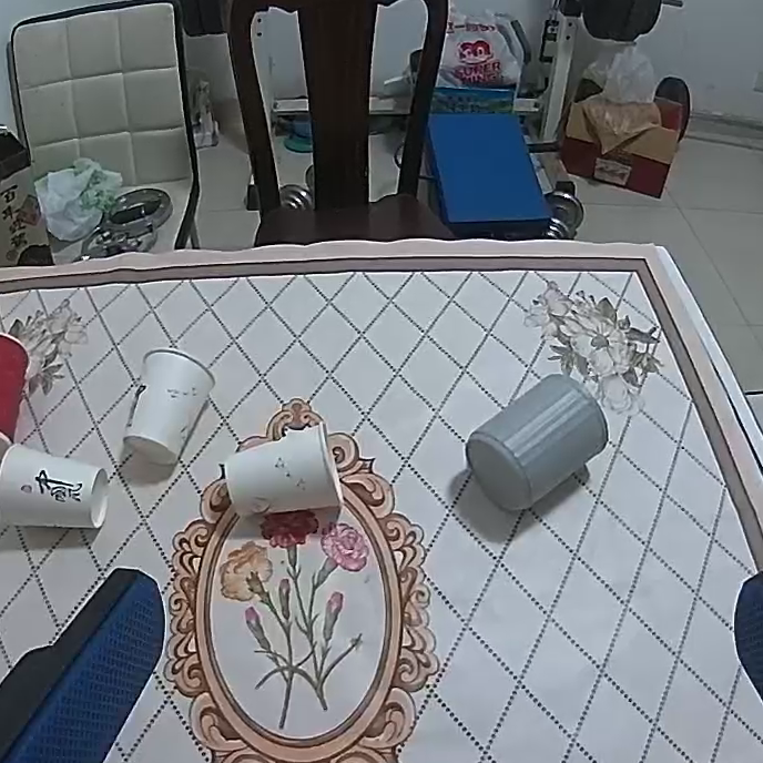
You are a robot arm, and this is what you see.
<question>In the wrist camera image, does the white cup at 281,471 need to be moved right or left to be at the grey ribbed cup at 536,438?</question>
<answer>right</answer>
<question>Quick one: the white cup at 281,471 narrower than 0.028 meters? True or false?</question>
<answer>false</answer>
